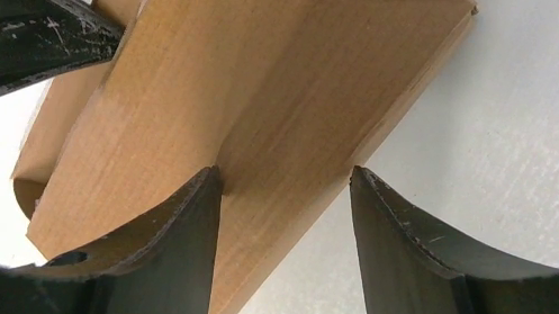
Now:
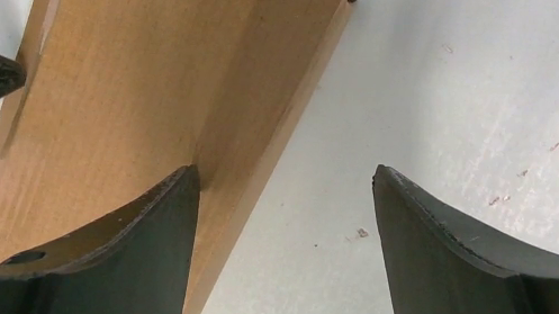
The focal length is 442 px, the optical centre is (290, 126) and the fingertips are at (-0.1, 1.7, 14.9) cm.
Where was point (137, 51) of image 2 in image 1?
[231, 33]
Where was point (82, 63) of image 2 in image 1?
[175, 35]
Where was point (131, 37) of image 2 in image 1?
[227, 17]
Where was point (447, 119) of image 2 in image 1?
out of view
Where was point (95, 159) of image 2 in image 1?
[170, 134]
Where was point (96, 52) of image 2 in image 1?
[190, 26]
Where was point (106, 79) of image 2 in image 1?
[195, 56]
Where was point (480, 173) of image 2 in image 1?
out of view
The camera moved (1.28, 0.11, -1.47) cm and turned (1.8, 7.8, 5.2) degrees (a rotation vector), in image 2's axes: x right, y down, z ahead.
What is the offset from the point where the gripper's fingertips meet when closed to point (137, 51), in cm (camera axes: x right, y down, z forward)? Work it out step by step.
Match in image 1: (231, 33)
Lens distortion: small
Corrected for the turn = (231, 33) rotated by (-1.8, -7.8, -5.2) degrees = (161, 54)
Shift in x = 161 - 137 = 24 px
Pixels from centre = 161 - 290 = -129 px
Depth = (focal length × move right - pixels from centre × move ahead) / shift = (442 × 1.28 - (-129) × (-1.47)) / 24 = (565.76 - 189.63) / 24 = 376.13 / 24 = 15.7 cm
Right of the camera = (x - centre x) × depth / focal length = (137 - 290) × 15.7 / 442 = -5.4 cm
Down from the camera = (y - centre y) × depth / focal length = (51 - 126) × 15.7 / 442 = -2.7 cm
From the fingertips = (right, down, depth) - fingertips = (-5.4, -2.7, 15.7) - (-0.1, 1.7, 14.9) = (-5.3, -4.4, 0.8) cm
Would closing now pinch that exact spot? no
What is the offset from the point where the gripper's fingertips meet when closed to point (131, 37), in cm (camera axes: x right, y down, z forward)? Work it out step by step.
Match in image 1: (227, 17)
Lens distortion: small
Corrected for the turn = (227, 17) rotated by (-1.8, -7.8, -5.2) degrees = (155, 38)
Shift in x = 155 - 131 = 24 px
Pixels from centre = 155 - 290 = -135 px
Depth = (focal length × move right - pixels from centre × move ahead) / shift = (442 × 1.28 - (-135) × (-1.47)) / 24 = (565.76 - 198.45) / 24 = 367.31 / 24 = 15.3 cm
Right of the camera = (x - centre x) × depth / focal length = (131 - 290) × 15.3 / 442 = -5.5 cm
Down from the camera = (y - centre y) × depth / focal length = (37 - 126) × 15.3 / 442 = -3.1 cm
From the fingertips = (right, down, depth) - fingertips = (-5.5, -3.1, 15.3) - (-0.1, 1.7, 14.9) = (-5.4, -4.8, 0.4) cm
Would closing now pinch that exact spot? no
